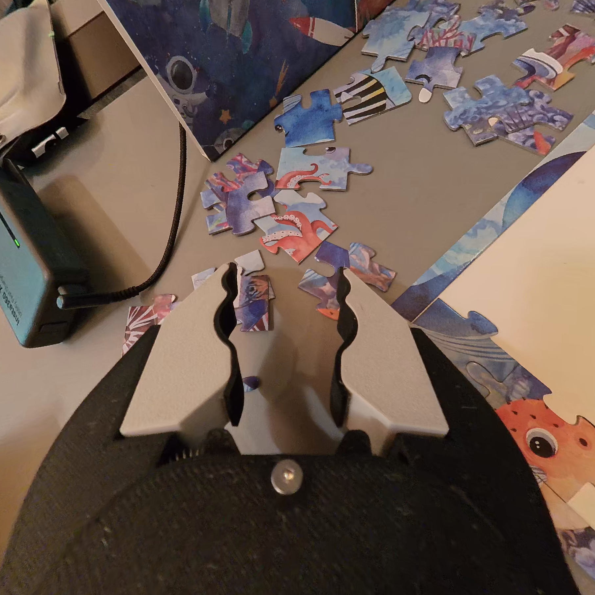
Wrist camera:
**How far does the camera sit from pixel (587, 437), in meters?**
0.122 m.

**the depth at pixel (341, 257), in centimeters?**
Estimated at 16.0 cm.

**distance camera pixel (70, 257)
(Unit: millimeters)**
149 mm.

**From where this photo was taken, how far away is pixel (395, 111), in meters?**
It's roughly 0.182 m from the lens.

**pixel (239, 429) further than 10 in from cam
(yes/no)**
no

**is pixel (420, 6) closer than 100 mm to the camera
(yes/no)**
no

